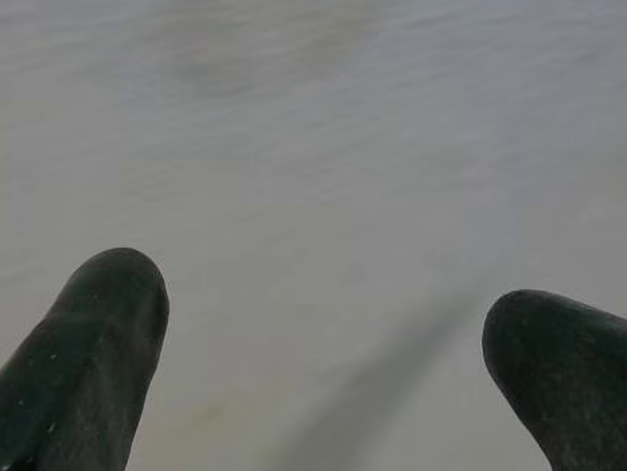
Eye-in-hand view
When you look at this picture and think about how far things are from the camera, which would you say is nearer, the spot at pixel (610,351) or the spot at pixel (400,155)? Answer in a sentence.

Of the spot at pixel (610,351) and the spot at pixel (400,155), nearest the camera position is the spot at pixel (610,351).

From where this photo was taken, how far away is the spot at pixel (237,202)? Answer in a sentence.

The spot at pixel (237,202) lies at roughly 8.3 in from the camera.

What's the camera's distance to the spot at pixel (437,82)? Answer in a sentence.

The distance from the camera to the spot at pixel (437,82) is 7.9 in.

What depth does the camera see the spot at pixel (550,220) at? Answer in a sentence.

The camera is separated from the spot at pixel (550,220) by 9.6 in.

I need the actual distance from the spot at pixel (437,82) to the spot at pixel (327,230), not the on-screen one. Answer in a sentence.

The vector from the spot at pixel (437,82) to the spot at pixel (327,230) has a length of 2.8 in.

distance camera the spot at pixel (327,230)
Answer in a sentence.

The spot at pixel (327,230) lies at roughly 8.9 in from the camera.

